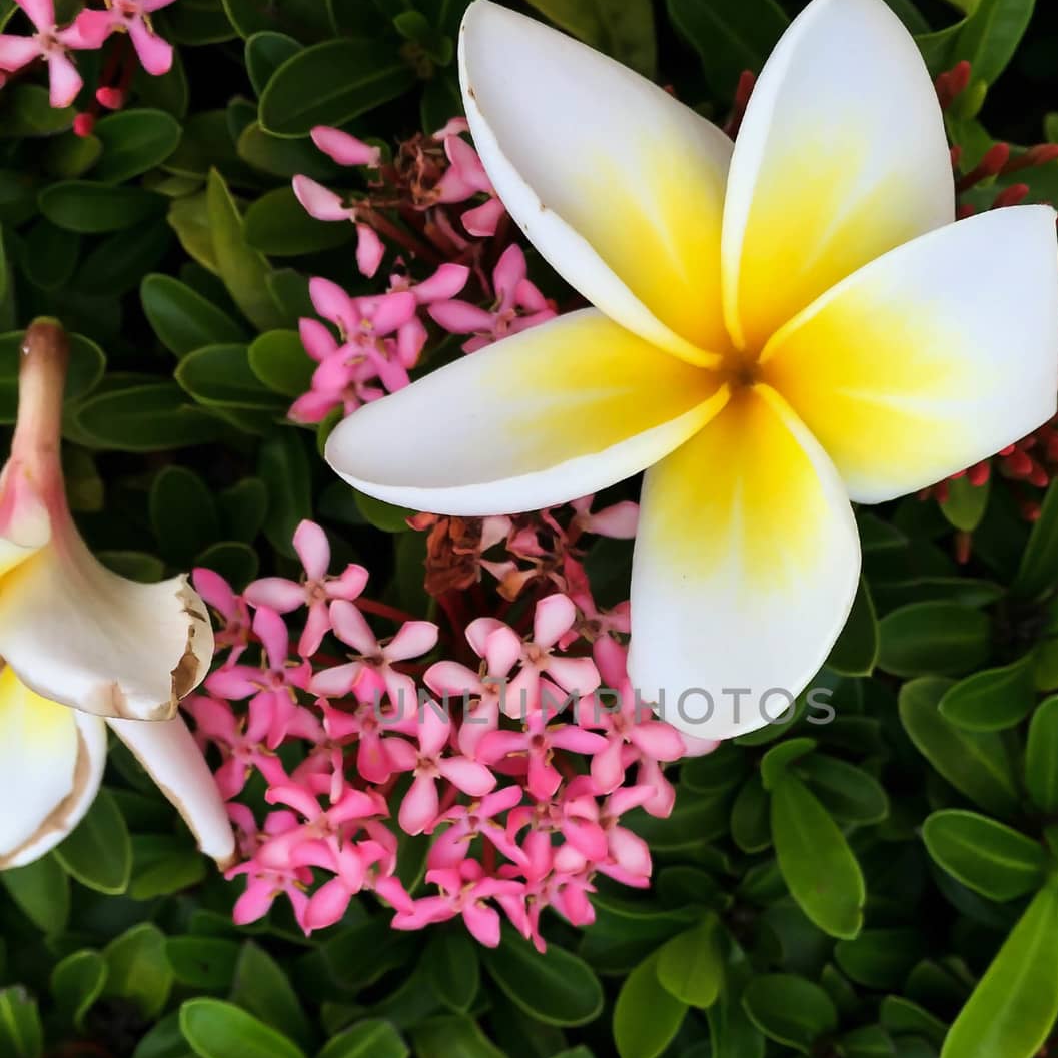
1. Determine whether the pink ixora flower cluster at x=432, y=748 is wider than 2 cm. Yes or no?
yes
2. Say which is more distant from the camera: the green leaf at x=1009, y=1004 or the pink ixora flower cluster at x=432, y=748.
the green leaf
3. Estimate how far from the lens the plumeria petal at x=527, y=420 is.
17.0 cm
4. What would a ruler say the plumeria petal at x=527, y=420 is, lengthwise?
3.8 cm
